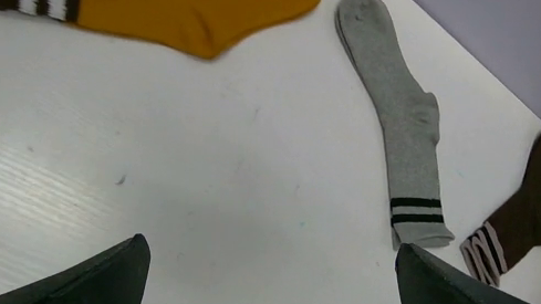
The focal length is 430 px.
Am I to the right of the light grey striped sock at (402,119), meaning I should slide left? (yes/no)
No
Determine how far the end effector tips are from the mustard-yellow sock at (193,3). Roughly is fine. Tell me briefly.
roughly 33 centimetres
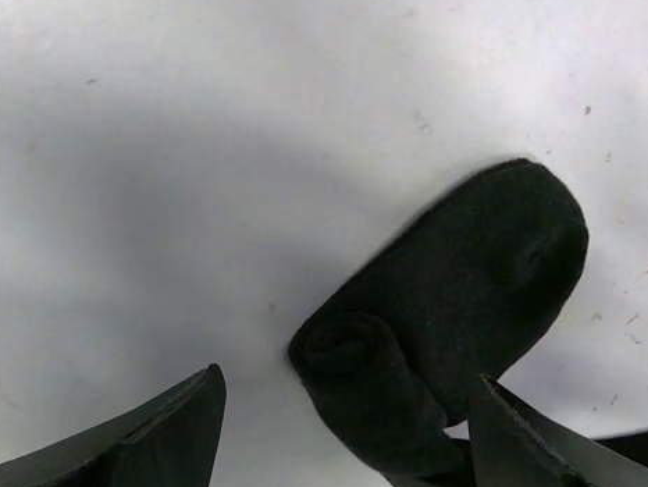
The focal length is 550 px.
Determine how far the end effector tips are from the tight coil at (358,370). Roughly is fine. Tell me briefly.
roughly 3 centimetres
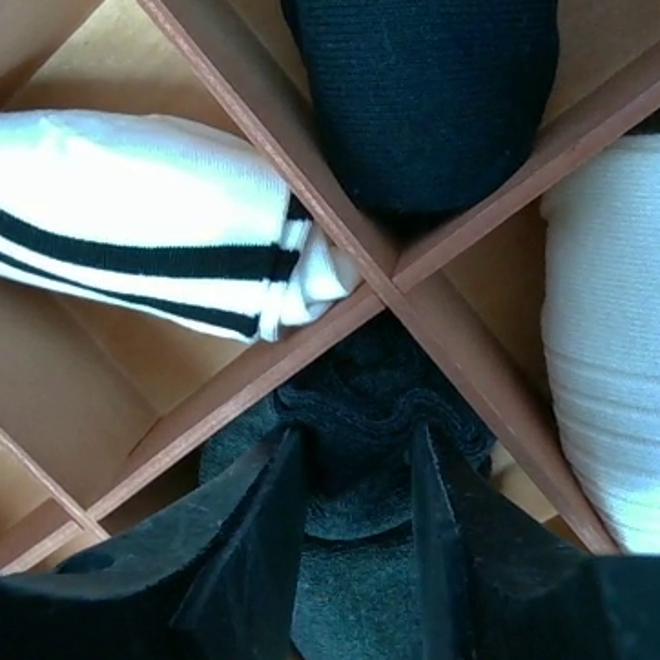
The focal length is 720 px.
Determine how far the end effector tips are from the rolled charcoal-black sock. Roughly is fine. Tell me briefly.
roughly 5 centimetres
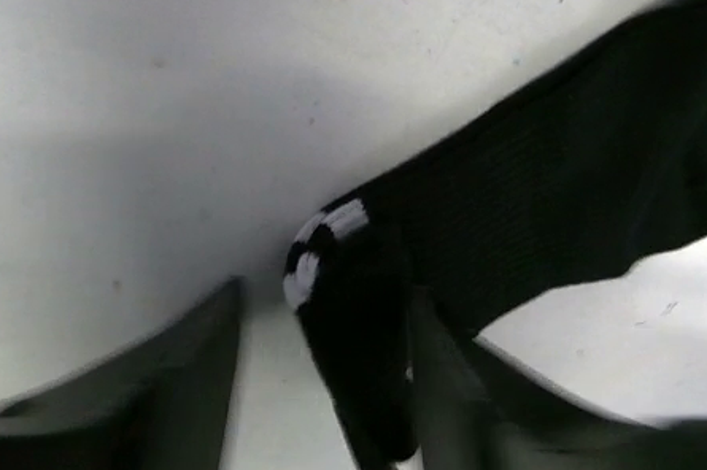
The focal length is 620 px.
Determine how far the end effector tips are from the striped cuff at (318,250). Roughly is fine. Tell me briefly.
roughly 1 centimetre
